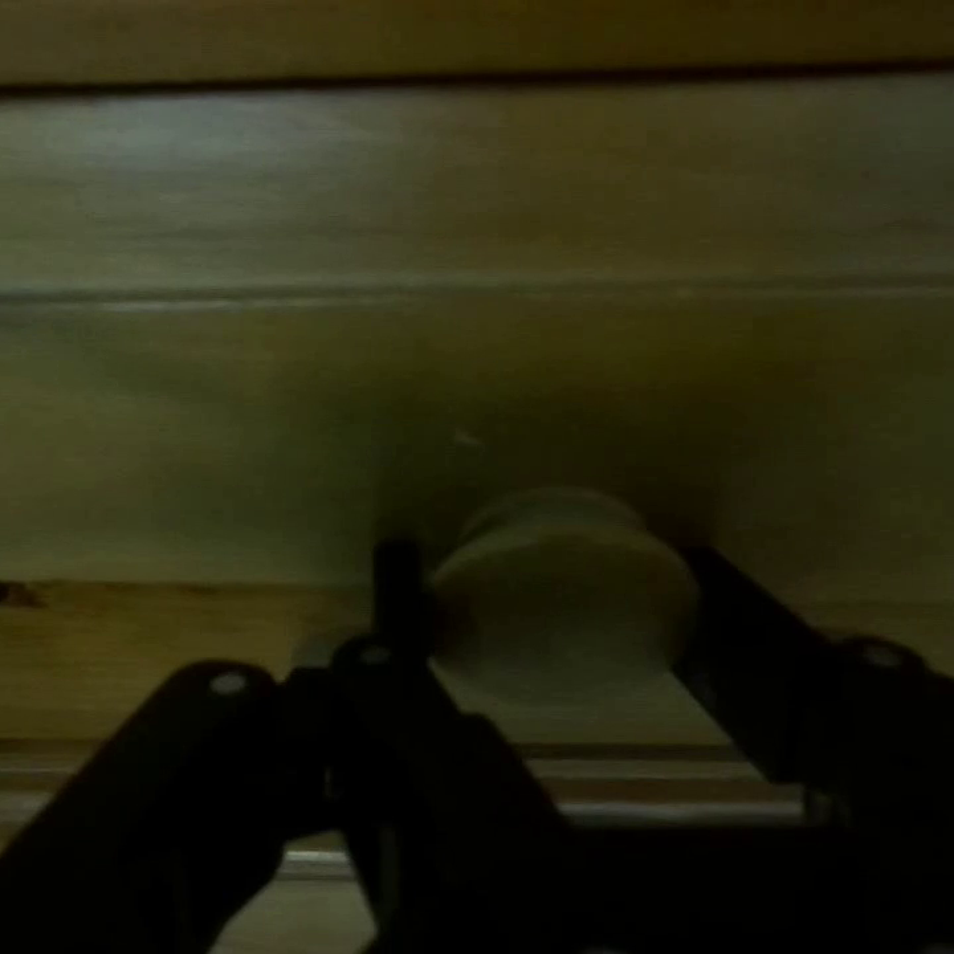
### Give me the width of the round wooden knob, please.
roughly 3.9 centimeters

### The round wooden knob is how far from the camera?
14.6 centimeters, roughly.

